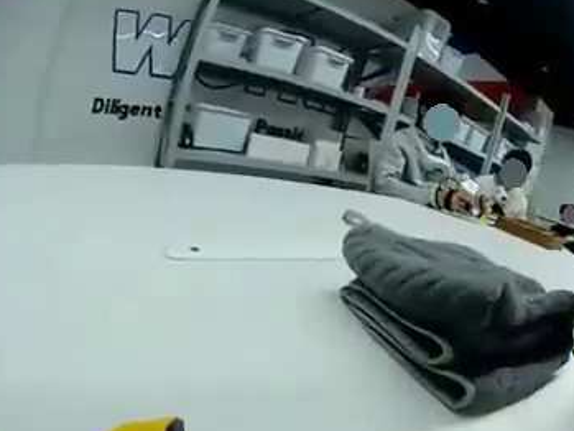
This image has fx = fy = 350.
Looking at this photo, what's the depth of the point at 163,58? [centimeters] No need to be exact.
220 cm
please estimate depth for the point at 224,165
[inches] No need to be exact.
96 in
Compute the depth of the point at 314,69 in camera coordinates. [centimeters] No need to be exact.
211 cm
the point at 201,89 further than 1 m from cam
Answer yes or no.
yes
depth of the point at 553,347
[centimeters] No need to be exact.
20 cm
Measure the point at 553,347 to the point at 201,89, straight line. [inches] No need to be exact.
101 in
